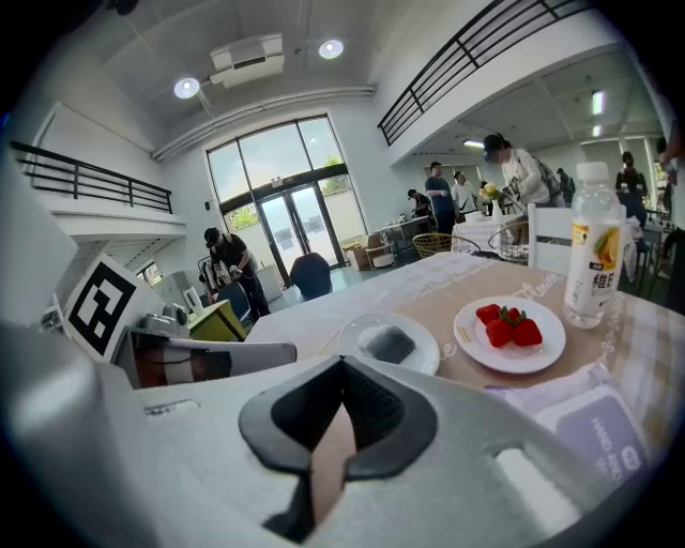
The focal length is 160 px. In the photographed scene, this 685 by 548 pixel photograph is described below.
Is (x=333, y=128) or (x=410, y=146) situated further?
(x=333, y=128)

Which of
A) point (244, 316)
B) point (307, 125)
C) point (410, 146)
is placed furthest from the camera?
point (307, 125)

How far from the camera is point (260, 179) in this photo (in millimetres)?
3518

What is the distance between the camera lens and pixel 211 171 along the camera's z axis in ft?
10.27

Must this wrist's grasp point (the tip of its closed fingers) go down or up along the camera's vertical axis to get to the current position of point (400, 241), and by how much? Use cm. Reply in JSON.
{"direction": "up", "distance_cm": 73.5}

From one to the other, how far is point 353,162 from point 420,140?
1.70 metres

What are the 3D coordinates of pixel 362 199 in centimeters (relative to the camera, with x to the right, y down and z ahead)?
(46.4, -190.6, 388.2)

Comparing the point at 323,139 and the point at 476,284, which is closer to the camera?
the point at 476,284

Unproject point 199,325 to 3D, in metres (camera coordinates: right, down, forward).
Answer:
(-1.051, 0.376, 0.914)

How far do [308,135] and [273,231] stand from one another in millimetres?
2838

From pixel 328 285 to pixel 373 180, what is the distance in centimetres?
347.5

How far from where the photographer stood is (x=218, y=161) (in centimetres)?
314.0

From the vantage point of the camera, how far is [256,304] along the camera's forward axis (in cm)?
241.3

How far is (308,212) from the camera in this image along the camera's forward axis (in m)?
3.95

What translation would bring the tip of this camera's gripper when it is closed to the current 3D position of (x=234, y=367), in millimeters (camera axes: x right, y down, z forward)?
(-70, 12, -15)

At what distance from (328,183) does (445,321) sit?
4.43m

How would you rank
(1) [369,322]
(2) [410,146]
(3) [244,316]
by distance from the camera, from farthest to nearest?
(2) [410,146] > (3) [244,316] > (1) [369,322]

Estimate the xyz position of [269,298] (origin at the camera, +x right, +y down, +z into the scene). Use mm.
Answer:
(-1731, 550, 3518)

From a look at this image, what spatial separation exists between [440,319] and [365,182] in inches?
171.65

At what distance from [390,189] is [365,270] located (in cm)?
238.7

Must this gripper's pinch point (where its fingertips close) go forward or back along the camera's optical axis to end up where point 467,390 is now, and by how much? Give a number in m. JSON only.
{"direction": "back", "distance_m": 0.055}

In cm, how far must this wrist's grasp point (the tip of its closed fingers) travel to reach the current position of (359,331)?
16.6

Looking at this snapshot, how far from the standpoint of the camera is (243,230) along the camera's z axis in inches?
145.20

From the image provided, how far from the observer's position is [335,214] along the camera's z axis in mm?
4041

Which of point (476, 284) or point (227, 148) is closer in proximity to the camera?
point (476, 284)

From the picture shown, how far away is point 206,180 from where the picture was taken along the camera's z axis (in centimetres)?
290.7

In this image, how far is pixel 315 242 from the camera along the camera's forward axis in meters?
4.11
